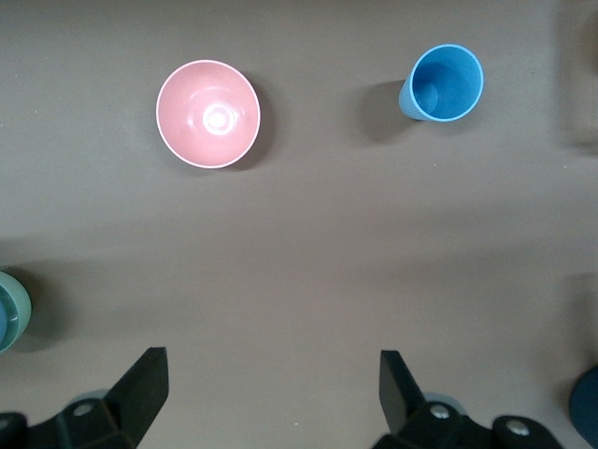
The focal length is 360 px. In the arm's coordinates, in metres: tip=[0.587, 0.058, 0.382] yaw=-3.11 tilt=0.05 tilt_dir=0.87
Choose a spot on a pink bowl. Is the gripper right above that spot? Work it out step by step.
Pink bowl: at (208, 116)
Where the gripper would land: (299, 227)
Error right in the picture ~ -0.125 m
Error up in the picture ~ 0.161 m
Picture right, in the arm's axes = (cos(yaw), sin(yaw)) = (cos(-3.11), sin(-3.11)) = (-1.000, -0.032)
Picture up, in the arm's axes = (-sin(yaw), cos(yaw)) = (0.032, -1.000)
Move = error right * picture right + error up * picture up = -0.125 * (-1.000, -0.032) + 0.161 * (0.032, -1.000) = (0.130, -0.157) m
Target = tip + move = (0.587, 0.058) + (0.130, -0.157) = (0.717, -0.099) m
Length of the move = sqrt(0.130**2 + (-0.157)**2) = 0.204 m
Lined up (within 0.02 m)? 0.204 >= 0.02, so no
